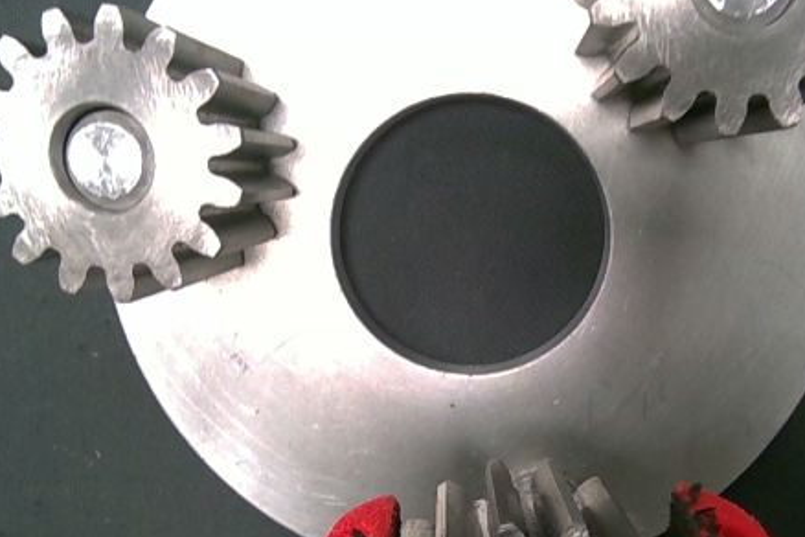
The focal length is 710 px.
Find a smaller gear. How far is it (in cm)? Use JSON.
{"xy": [131, 149], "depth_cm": 10.2}
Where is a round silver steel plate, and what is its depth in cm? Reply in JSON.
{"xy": [368, 6], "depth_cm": 12.0}
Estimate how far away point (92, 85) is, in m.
0.100
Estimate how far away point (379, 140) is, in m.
0.131
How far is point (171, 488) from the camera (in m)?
0.147
